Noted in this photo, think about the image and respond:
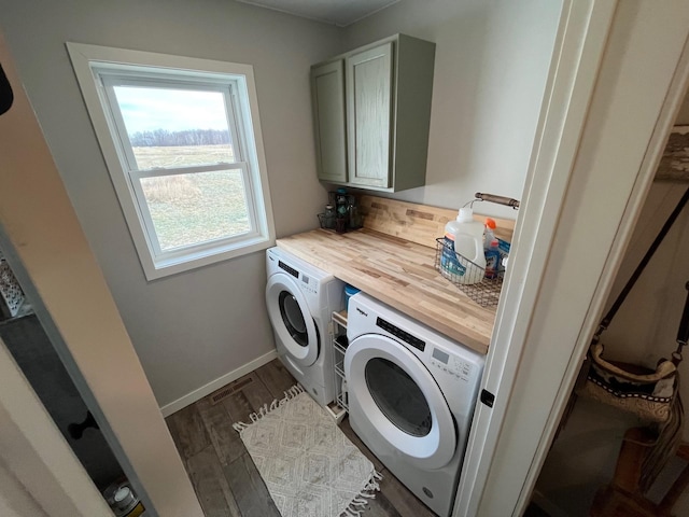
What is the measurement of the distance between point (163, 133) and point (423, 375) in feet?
5.75

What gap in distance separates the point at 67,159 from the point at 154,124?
439 mm

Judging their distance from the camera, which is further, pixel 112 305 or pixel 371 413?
pixel 371 413

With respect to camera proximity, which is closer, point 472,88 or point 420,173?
point 472,88

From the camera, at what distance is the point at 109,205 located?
4.37 ft

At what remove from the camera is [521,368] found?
679 millimetres

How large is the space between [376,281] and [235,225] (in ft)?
3.71

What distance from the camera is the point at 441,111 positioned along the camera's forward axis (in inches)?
60.0

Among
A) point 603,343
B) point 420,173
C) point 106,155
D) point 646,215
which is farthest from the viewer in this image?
point 420,173

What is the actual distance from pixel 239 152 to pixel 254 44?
0.59 m

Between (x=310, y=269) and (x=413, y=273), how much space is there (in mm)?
545

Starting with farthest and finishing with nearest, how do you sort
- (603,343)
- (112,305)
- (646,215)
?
(603,343)
(646,215)
(112,305)

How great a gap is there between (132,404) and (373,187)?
1478mm

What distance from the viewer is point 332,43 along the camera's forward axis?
1.82 m

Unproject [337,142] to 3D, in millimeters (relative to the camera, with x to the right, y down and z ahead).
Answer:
(-44, -735, 1755)

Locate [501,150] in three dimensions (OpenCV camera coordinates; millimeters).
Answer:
(772, -533, 1361)

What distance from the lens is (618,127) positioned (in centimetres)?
44

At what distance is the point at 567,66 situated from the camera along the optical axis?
1.50ft

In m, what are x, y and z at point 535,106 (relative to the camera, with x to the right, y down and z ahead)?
(0.83, -0.67, 1.21)

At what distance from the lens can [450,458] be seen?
3.34 feet

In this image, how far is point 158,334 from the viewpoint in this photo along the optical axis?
1.62 metres

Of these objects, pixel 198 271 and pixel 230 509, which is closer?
pixel 230 509

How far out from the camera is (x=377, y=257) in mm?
1534
